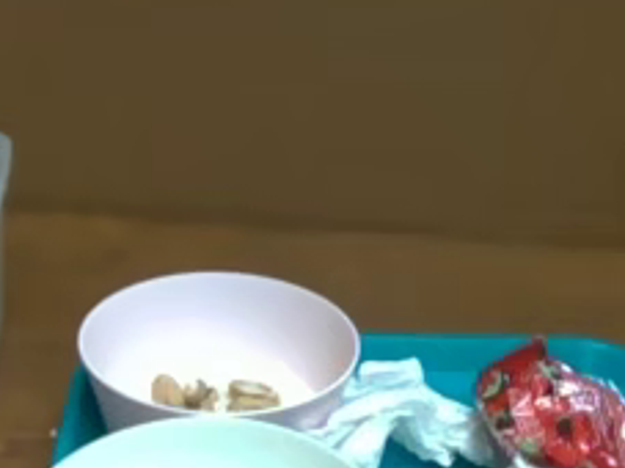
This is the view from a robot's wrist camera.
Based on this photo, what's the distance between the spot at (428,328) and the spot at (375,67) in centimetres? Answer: 17.8 cm.
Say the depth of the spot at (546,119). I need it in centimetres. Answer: 60.5 cm.
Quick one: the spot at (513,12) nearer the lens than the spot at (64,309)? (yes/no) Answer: No.
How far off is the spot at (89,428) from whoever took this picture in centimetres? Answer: 36.9 cm.
